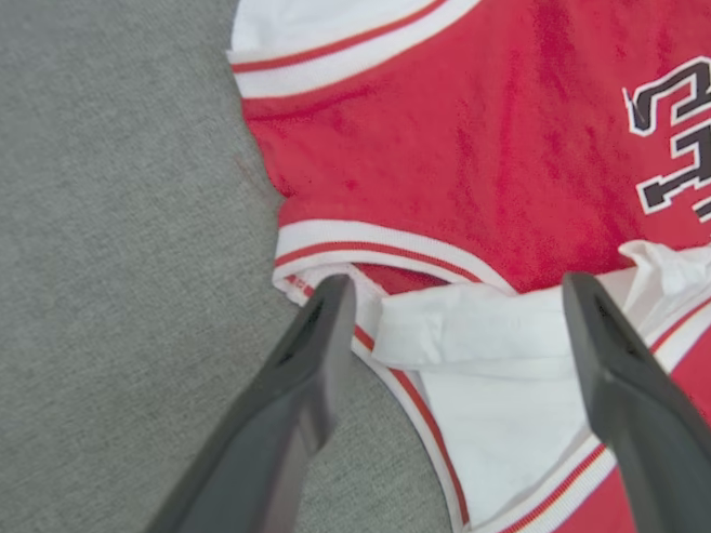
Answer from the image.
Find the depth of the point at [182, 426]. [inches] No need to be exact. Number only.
8
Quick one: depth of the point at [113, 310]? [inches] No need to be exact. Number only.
8
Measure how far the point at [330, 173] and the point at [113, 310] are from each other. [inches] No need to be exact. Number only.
4
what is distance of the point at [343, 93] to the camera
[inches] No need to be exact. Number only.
8
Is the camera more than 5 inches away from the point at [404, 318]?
yes
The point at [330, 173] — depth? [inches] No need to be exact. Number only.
8
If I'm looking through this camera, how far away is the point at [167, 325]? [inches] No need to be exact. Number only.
8
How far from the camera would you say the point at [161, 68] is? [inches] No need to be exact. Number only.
9
